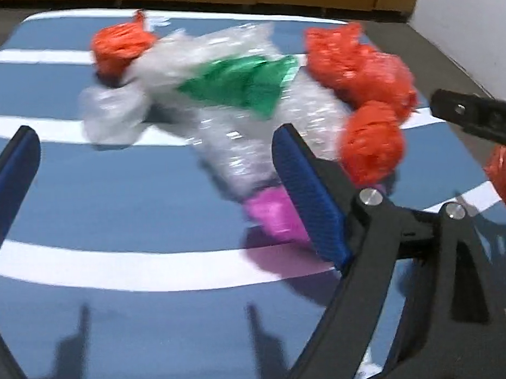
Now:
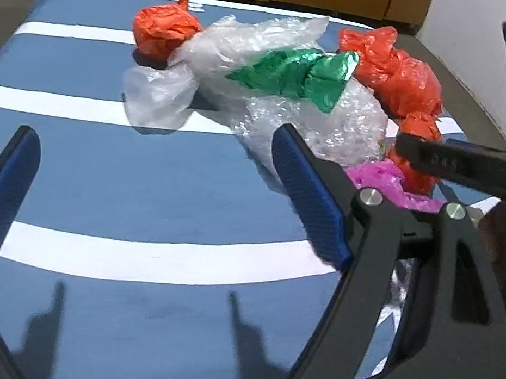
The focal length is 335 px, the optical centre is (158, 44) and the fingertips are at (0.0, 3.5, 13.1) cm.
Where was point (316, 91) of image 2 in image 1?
[258, 98]
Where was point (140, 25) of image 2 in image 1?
[97, 46]
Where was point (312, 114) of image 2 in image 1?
[256, 121]
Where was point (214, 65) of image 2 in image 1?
[160, 80]
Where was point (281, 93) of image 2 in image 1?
[225, 103]
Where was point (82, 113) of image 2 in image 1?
[47, 133]
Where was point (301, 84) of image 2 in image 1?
[242, 92]
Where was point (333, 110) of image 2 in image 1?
[275, 116]
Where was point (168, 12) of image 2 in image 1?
[124, 30]
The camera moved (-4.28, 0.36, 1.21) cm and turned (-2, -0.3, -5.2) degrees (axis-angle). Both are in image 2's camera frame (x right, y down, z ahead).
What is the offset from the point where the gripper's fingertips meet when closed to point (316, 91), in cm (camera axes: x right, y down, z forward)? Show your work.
Same point in image 1: (258, 98)
Lens distortion: too large to triangulate
Estimated depth: about 21.5 cm
Right of the camera: about 11.2 cm
Down from the camera: about 3.3 cm
From the fingertips = (right, down, depth) - fingertips = (11.2, 3.3, 21.5) - (0.0, 3.5, 13.1) = (11.2, -0.2, 8.4) cm
If I closed now, would that point be between the fingertips? no
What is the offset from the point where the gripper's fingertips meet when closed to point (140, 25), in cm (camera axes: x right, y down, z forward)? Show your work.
Same point in image 1: (97, 46)
Lens distortion: small
Corrected for the turn = (97, 46) rotated by (2, 0.3, 5.2) degrees = (99, 29)
Disparity in x = 99 - 140 = -41 px
Pixels from centre = 99 - 158 = -59 px
Depth = (focal length * move right - pixels from centre * move ahead) / disparity = (335 * (-4.28) - (-59) * 1.21) / (-41) = (-1433.8 - (-71.39)) / (-41) = -1362.41 / (-41) = 33.2 cm
Right of the camera = (x - centre x) * depth / focal length = (140 - 158) * 33.2 / 335 = -1.8 cm
Down from the camera = (y - centre y) * depth / focal length = (25 - 44) * 33.2 / 335 = -1.9 cm
From the fingertips = (right, down, depth) - fingertips = (-1.8, -1.9, 33.2) - (0.0, 3.5, 13.1) = (-1.8, -5.4, 20.1) cm
If I closed now, would that point be between the fingertips? no
